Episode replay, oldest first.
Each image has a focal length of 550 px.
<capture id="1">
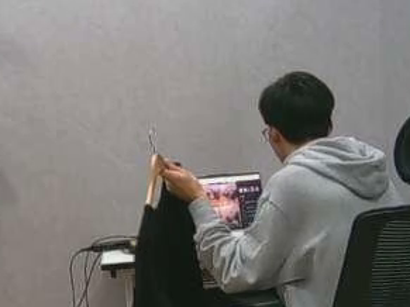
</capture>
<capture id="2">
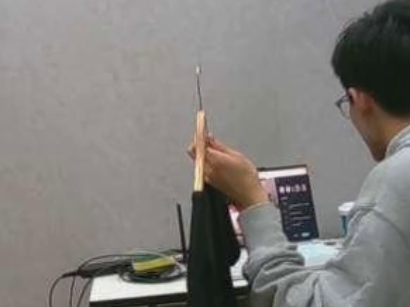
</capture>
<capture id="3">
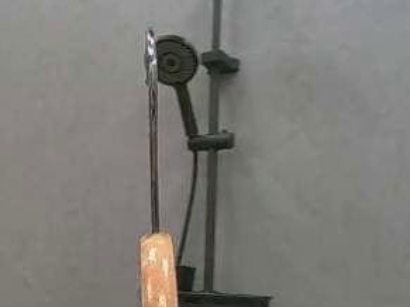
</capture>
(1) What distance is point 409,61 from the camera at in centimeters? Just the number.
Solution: 125
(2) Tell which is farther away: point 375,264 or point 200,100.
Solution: point 200,100
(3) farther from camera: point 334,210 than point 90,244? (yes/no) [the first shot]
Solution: No
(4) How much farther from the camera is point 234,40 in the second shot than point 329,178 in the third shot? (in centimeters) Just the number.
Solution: 60
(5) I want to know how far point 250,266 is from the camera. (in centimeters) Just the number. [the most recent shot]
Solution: 127
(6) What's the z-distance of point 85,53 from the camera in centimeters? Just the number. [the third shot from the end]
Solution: 239
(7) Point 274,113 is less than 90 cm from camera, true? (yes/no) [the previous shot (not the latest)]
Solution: No
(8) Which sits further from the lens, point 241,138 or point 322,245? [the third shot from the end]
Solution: point 241,138
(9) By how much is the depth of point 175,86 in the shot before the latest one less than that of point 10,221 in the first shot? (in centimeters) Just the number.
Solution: 49
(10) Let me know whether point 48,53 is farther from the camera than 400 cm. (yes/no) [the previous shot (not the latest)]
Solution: No
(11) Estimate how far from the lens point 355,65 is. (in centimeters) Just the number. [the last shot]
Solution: 129
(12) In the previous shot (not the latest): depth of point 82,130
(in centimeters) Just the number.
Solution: 178
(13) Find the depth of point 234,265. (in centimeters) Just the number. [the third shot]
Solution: 129
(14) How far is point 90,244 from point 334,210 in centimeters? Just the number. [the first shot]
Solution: 131
